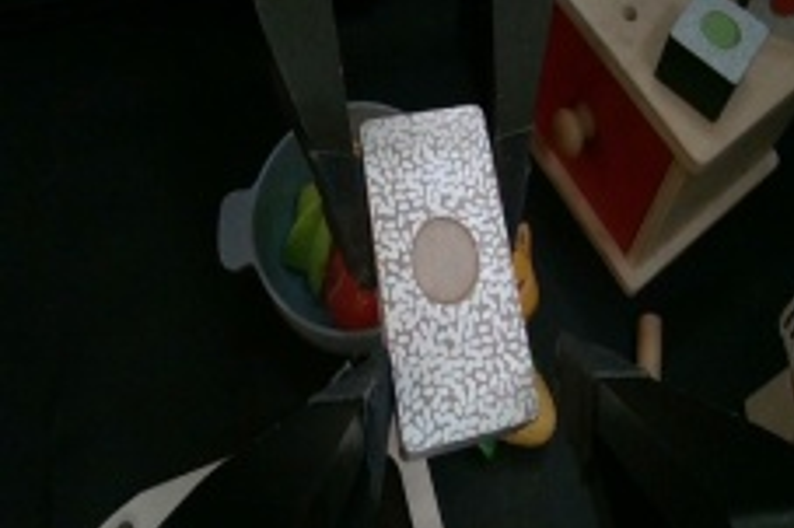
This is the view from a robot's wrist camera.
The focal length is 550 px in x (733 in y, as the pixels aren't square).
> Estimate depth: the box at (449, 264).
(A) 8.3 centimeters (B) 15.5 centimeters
B
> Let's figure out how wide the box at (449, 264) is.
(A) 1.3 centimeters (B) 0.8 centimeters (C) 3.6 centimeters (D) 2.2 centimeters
C
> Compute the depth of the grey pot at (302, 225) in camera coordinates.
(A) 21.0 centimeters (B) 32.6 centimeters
B
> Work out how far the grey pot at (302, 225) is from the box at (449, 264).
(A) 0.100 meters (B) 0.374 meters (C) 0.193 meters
C
